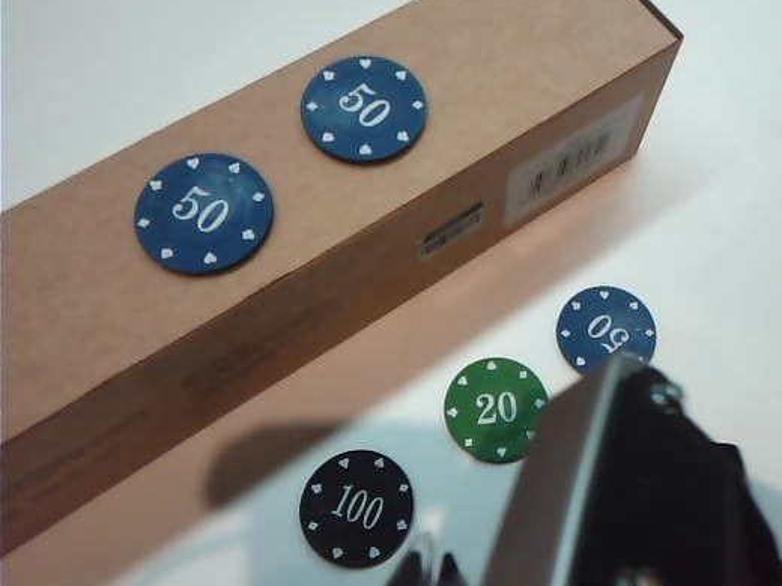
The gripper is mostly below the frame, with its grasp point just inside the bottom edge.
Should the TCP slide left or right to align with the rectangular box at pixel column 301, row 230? left
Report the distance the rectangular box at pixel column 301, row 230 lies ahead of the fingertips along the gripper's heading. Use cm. 12.2
